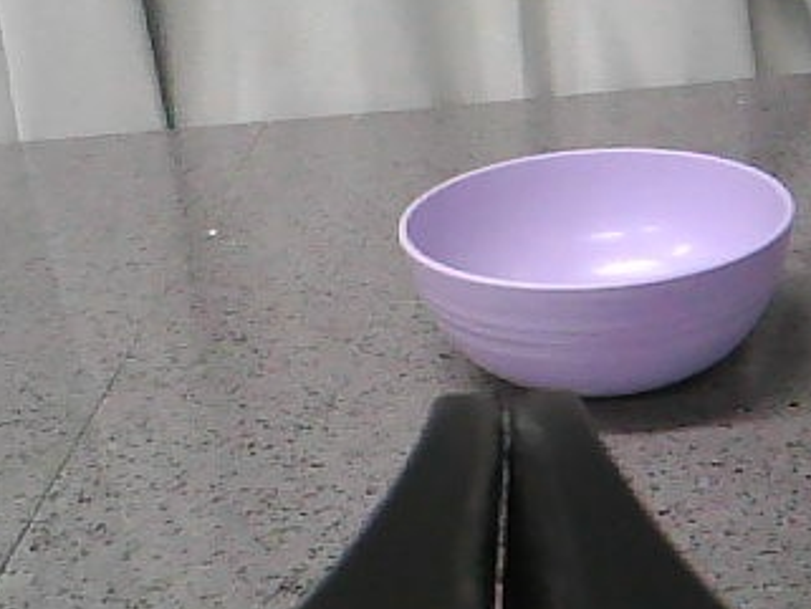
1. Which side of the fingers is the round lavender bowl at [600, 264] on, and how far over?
Right 38 mm.
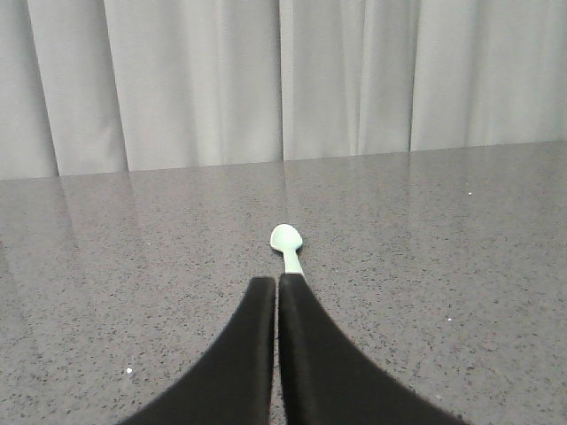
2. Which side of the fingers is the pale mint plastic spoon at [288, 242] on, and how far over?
Right 18 mm.
